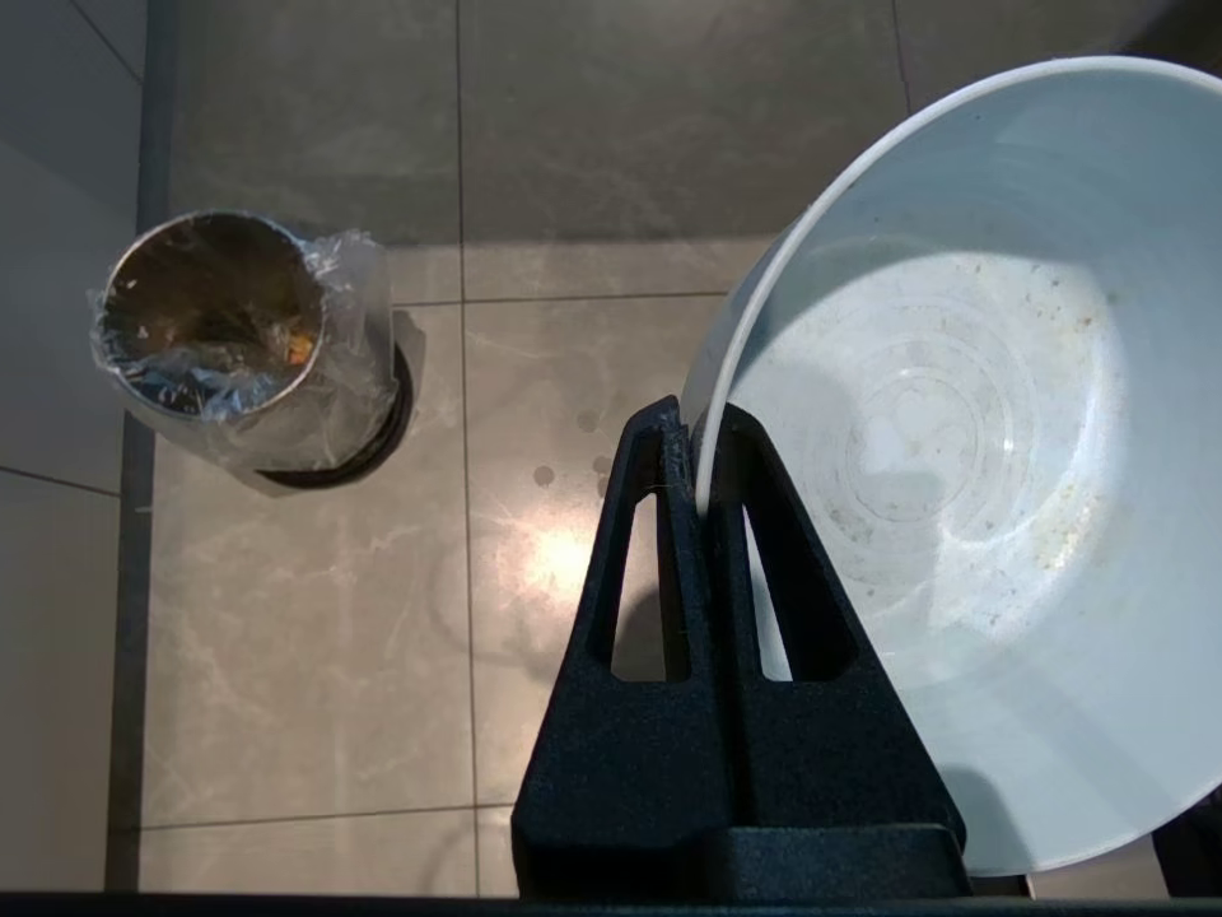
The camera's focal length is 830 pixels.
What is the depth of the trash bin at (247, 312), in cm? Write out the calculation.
Actual size ≈ 23.8 cm
Opposite edges: (244, 471), (250, 214)
Size in the image = √((250 − 244)² + (471 − 214)²) = 257 px
Depth = focal length × actual size / size in the image = 830 × 23.8 / 257 = 76.9 cm
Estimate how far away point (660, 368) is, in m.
1.022
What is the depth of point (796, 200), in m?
1.063
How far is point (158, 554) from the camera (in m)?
0.952
